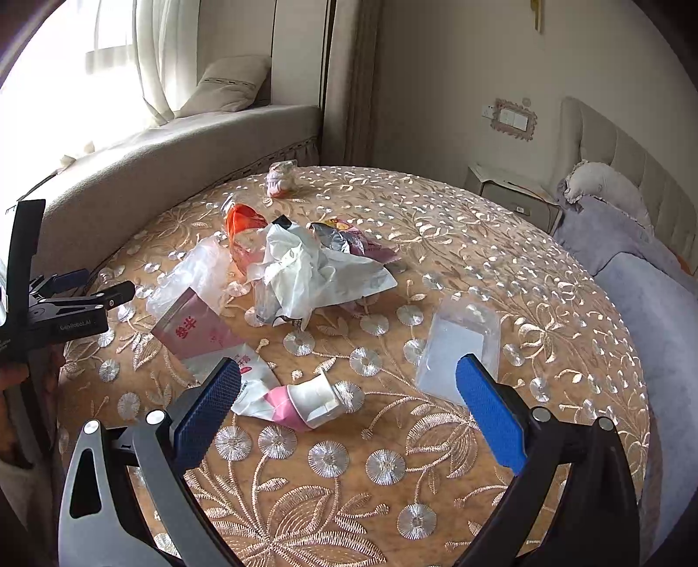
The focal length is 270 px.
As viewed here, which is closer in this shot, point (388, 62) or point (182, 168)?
point (182, 168)

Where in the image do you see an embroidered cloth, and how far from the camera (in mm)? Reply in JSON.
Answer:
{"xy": [436, 244], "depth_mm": 334}

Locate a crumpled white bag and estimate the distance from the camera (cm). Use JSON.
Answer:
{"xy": [306, 271], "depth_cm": 18.6}

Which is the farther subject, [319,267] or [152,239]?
[152,239]

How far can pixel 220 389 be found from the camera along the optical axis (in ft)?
0.289

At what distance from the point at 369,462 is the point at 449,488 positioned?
5.6 centimetres

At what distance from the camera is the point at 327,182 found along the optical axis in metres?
0.472

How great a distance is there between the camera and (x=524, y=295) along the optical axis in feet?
0.890

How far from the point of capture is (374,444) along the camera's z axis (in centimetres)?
14.9

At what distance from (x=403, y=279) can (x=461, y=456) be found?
180mm

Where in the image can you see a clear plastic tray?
(458, 353)

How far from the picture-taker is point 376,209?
15.78 inches

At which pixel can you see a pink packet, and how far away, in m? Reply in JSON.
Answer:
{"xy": [192, 327], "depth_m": 0.166}

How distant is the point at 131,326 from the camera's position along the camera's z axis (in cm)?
19.2

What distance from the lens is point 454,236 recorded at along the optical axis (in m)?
0.359

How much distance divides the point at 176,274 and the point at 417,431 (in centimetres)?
21.0

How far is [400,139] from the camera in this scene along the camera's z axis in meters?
1.307

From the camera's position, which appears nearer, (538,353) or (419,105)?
(538,353)

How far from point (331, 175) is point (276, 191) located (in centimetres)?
15.6

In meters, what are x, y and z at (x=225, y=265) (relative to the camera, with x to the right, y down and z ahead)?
(-0.096, -0.017, 0.194)

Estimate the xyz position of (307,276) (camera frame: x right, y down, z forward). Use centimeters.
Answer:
(-2.9, -0.7, 18.7)
